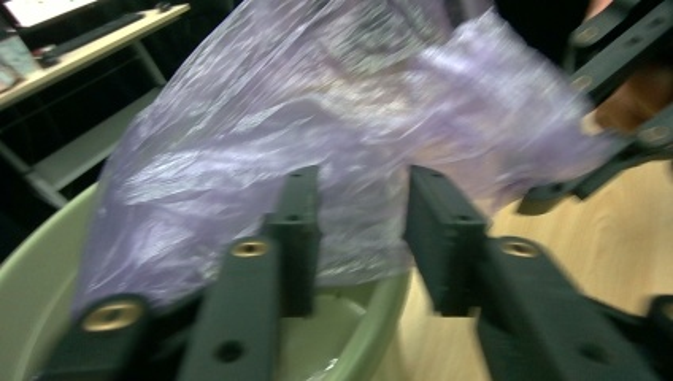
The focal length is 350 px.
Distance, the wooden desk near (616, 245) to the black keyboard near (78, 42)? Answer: 1.853 meters
